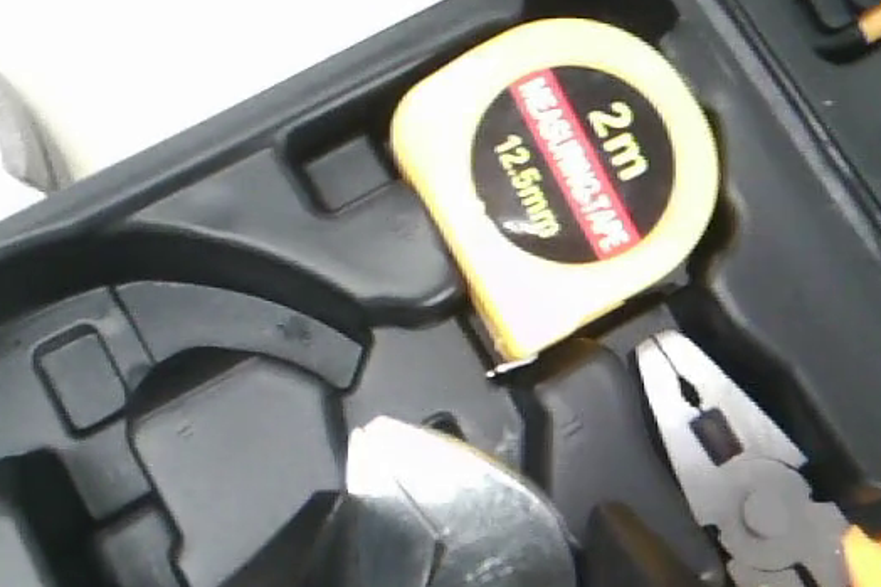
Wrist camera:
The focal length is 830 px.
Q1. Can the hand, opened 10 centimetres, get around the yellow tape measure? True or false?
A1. True.

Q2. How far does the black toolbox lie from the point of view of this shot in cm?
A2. Around 17.5 centimetres.

